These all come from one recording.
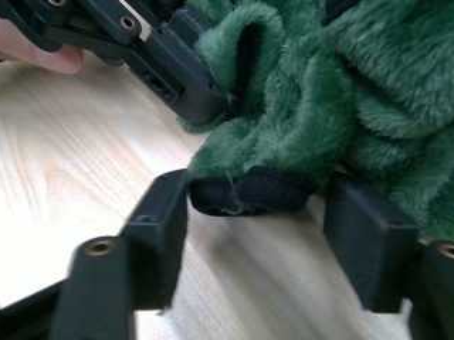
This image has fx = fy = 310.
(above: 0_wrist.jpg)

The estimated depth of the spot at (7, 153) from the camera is six inches.
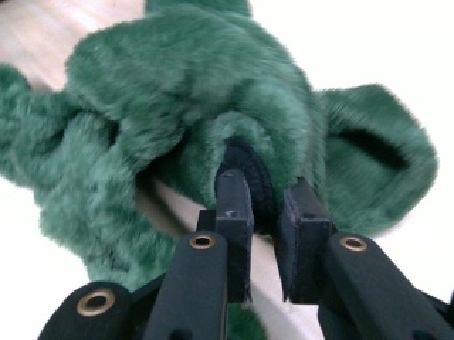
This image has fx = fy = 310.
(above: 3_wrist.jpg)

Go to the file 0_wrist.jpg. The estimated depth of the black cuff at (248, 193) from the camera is four inches.
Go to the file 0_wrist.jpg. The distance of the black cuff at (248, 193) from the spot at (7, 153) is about six inches.
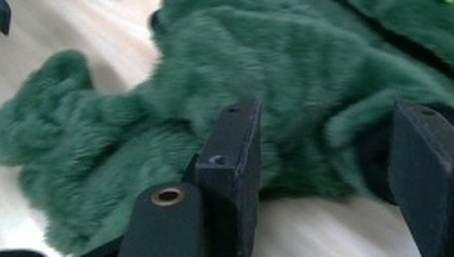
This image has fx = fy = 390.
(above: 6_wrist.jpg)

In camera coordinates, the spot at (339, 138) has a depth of six inches.
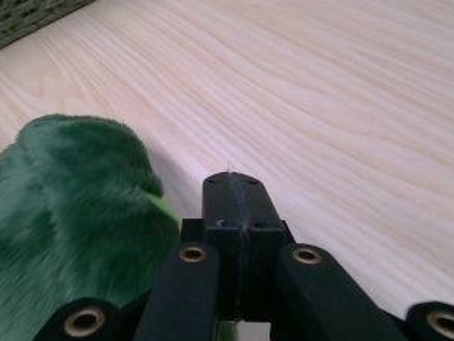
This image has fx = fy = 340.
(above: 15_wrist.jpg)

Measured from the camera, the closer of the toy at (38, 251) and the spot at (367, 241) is the toy at (38, 251).
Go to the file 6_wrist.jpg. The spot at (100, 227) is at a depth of seven inches.
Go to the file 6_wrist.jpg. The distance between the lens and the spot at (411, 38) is seven inches.
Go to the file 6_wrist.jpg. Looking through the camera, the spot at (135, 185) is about seven inches away.
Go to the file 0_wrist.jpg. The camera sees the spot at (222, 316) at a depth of four inches.
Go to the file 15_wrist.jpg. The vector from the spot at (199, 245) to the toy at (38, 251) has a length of three inches.
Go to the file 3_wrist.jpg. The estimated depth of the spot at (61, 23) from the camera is ten inches.
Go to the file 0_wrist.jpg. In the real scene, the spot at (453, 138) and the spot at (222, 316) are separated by four inches, point to point.
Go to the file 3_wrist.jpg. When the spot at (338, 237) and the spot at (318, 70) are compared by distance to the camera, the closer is the spot at (338, 237).
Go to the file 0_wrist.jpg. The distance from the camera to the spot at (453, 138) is four inches.
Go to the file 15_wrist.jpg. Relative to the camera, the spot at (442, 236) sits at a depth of seven inches.
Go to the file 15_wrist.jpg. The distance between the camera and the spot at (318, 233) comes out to seven inches.
